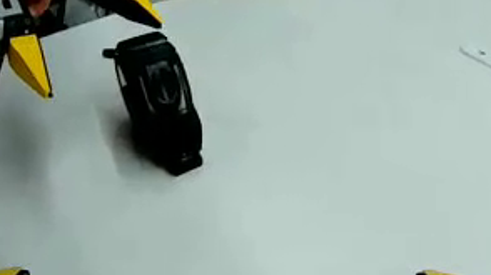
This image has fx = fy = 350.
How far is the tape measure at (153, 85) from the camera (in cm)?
26.6
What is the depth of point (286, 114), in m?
0.307
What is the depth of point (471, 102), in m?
0.291
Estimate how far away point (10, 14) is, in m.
0.232
